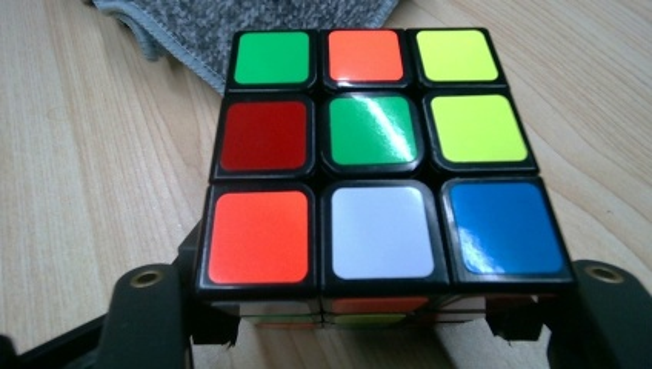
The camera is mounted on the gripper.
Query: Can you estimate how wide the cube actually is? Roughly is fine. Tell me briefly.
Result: Around 0.02 metres across.
